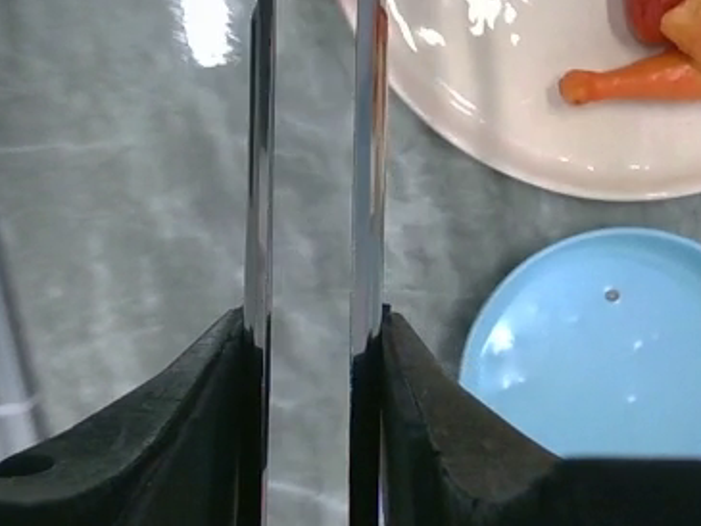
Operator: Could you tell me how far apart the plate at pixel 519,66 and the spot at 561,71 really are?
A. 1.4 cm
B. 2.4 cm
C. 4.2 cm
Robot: A
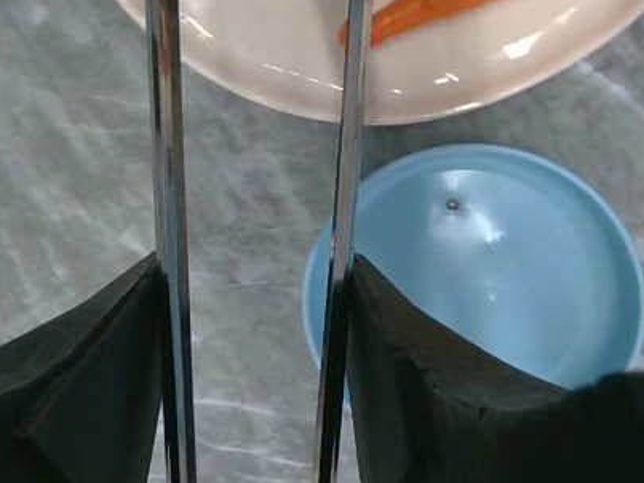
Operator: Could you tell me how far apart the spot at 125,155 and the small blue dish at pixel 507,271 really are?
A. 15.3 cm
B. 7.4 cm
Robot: A
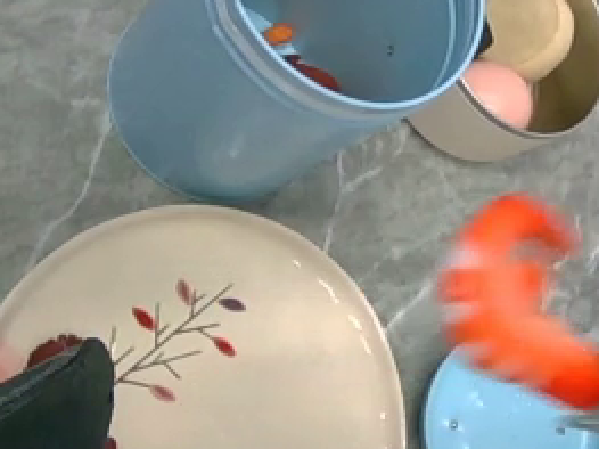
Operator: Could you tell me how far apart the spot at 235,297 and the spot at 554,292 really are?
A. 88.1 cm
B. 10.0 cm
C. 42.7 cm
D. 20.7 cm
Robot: D
